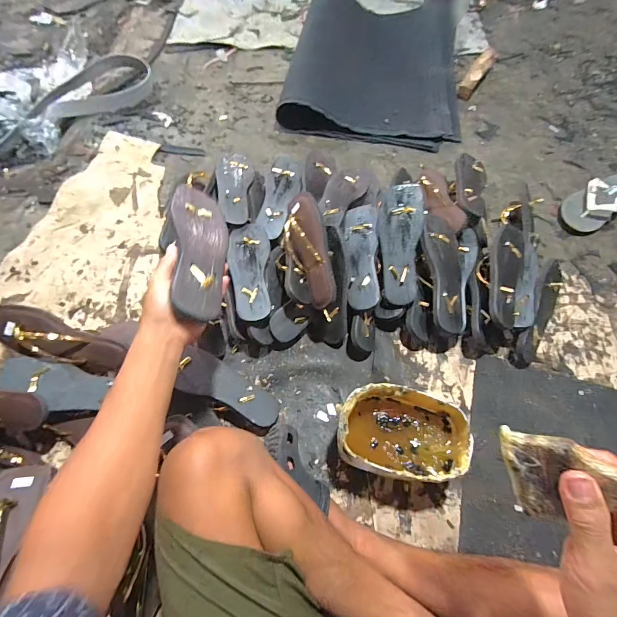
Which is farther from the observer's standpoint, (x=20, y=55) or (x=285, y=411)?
(x=20, y=55)

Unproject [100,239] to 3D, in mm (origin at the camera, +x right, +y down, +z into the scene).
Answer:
(-508, -169, 811)

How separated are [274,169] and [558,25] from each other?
52.31 inches

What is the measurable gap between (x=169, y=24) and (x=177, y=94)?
434 mm

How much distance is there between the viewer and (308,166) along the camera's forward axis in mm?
774

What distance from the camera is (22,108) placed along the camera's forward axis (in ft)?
3.568

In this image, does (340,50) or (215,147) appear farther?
(340,50)

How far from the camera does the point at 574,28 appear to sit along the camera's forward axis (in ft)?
4.047

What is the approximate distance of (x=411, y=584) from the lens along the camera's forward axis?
1.430 ft

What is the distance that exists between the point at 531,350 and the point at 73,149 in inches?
50.67

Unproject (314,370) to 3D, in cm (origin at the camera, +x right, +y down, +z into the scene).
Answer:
(1.2, 12.3, 66.2)

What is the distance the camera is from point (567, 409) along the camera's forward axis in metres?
0.613

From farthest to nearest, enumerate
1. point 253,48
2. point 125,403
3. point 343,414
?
point 253,48 → point 343,414 → point 125,403

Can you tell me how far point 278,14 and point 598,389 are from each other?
5.262 ft

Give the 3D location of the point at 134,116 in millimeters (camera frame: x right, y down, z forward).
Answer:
(-539, -592, 1024)

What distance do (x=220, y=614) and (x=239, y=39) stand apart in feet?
5.300

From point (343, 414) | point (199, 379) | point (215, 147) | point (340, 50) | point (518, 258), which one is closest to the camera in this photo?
point (343, 414)

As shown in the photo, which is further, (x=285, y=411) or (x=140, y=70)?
(x=140, y=70)

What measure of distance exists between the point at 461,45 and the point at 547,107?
1.262 ft

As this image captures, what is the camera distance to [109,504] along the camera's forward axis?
0.294 metres

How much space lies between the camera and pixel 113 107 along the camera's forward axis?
1.041 meters

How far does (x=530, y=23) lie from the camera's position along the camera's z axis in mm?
1262

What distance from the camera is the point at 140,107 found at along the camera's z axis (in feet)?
3.420
